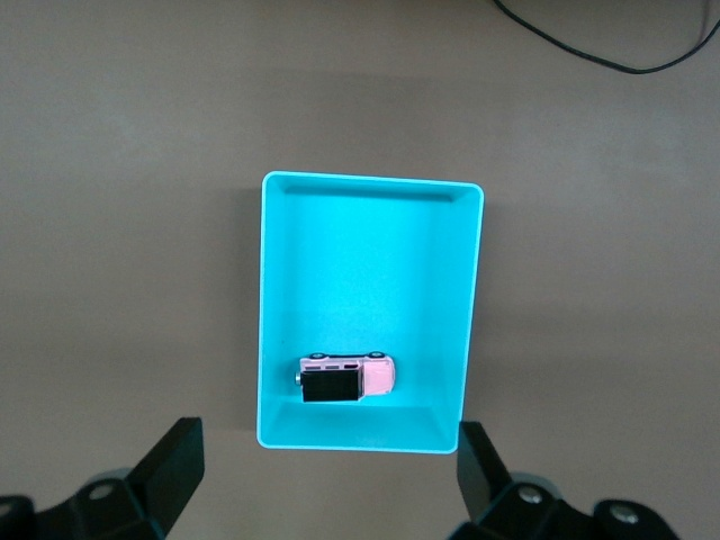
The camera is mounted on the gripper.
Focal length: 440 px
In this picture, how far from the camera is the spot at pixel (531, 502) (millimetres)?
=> It's roughly 101 mm from the lens.
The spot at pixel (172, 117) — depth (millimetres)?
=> 549 mm or so.
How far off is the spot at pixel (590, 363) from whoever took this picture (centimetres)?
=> Roughly 62.1 cm.
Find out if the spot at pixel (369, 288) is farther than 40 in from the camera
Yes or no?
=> No
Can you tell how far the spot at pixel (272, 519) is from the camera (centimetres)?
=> It's roughly 63.8 cm from the lens.
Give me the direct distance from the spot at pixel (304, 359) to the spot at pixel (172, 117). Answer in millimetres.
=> I'd say 354 mm.
